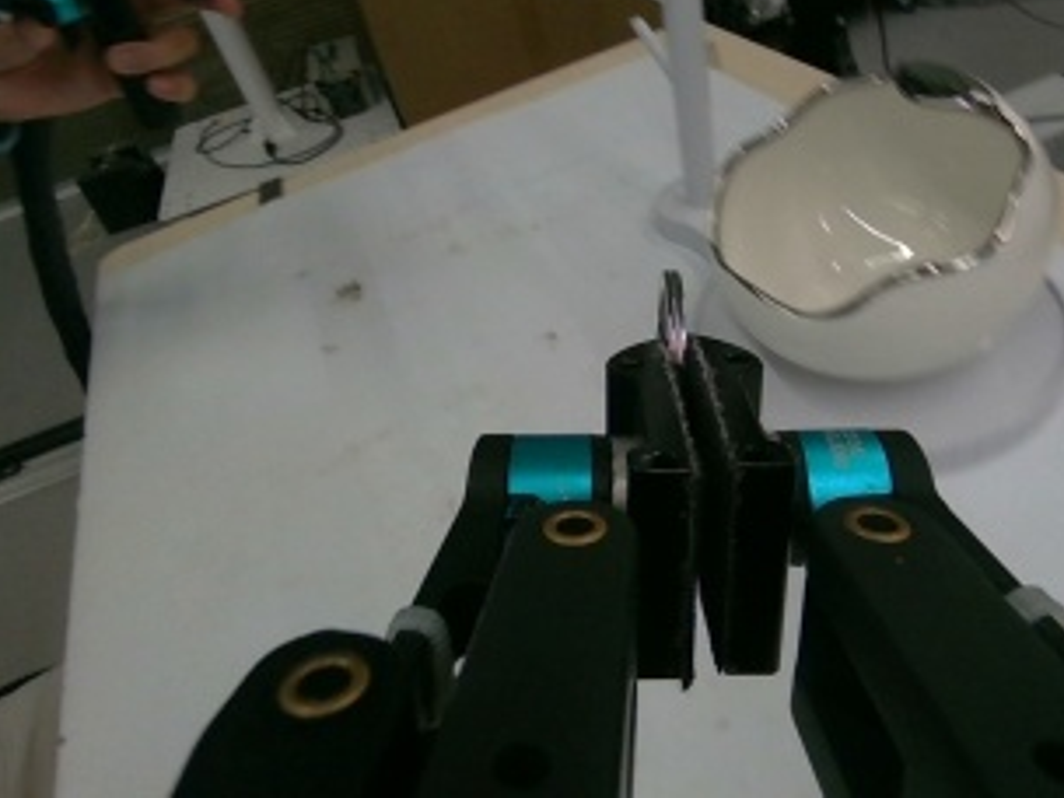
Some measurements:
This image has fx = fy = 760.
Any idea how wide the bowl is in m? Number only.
0.128

